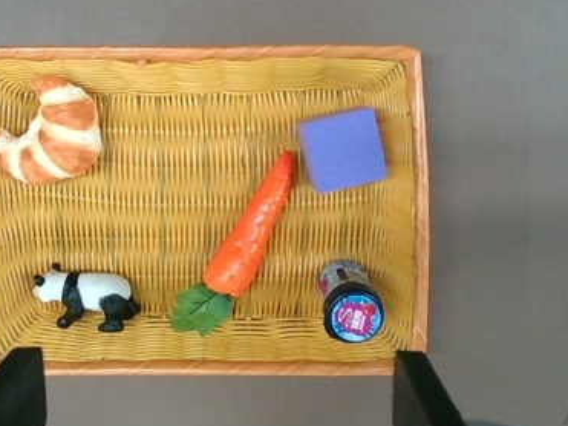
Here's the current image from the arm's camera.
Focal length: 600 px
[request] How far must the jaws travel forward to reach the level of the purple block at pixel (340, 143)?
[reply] 332 mm.
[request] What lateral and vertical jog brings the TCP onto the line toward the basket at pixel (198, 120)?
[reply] 44 mm left, 66 mm up.
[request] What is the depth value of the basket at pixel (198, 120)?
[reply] 553 mm.
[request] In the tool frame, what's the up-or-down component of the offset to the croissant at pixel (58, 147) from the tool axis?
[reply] 44 mm up.
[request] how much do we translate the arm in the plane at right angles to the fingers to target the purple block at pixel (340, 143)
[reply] 80 mm right, 48 mm up.
